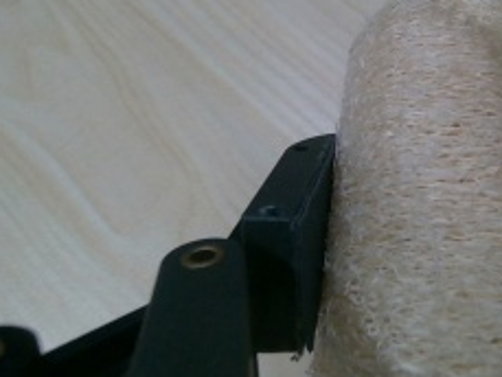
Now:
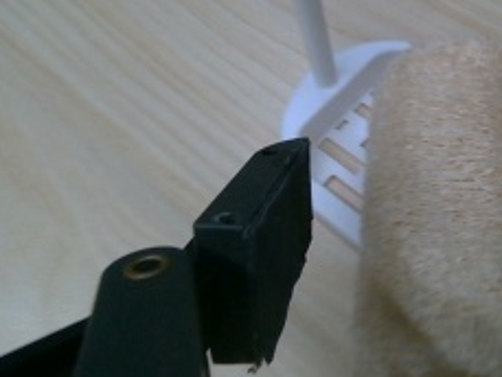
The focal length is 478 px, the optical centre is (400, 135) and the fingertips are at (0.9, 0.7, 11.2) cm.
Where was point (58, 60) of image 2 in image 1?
[179, 29]
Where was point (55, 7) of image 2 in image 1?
out of view
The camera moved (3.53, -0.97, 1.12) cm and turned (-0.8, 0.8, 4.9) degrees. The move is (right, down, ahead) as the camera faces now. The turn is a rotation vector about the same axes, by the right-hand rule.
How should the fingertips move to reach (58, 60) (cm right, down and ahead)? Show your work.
Match in image 1: (179, 29)
Lens distortion: small
Without the rotation = (179, 29) rotated by (0.8, -0.8, -4.9) degrees = (162, 41)
Parallax in x = 162 - 58 = 104 px
Pixels from centre = 162 - 400 = -238 px
Depth = (focal length * move right - pixels from centre * move ahead) / parallax = (478 * 3.53 - (-238) * 1.12) / 104 = (1687.34 - (-266.56)) / 104 = 1953.9 / 104 = 18.8 cm
Right of the camera: about -13.6 cm
Down from the camera: about -3.0 cm
From the fingertips = (right, down, depth) - fingertips = (-13.6, -3.0, 18.8) - (0.9, 0.7, 11.2) = (-14.5, -3.7, 7.6) cm
Between the fingers? no
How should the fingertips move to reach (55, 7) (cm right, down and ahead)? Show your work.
Match in image 1: out of view, so can't triangulate
Depth: about 19.9 cm
Right of the camera: about -14.5 cm
Down from the camera: about -5.4 cm
From the fingertips = (right, down, depth) - fingertips = (-14.5, -5.4, 19.9) - (0.9, 0.7, 11.2) = (-15.4, -6.1, 8.7) cm
Between the fingers? no
